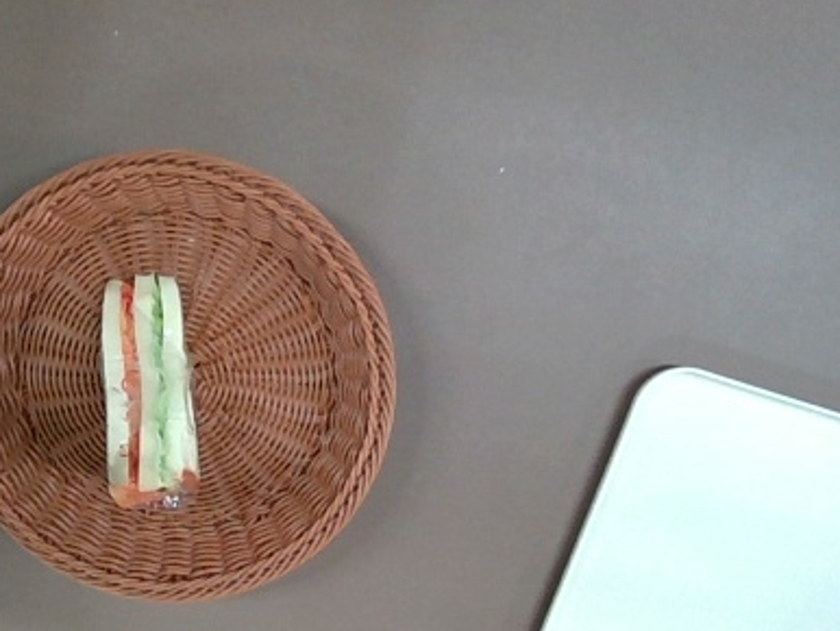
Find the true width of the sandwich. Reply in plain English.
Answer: 2.0 inches or so.
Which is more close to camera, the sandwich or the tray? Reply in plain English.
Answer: The sandwich, it seems.
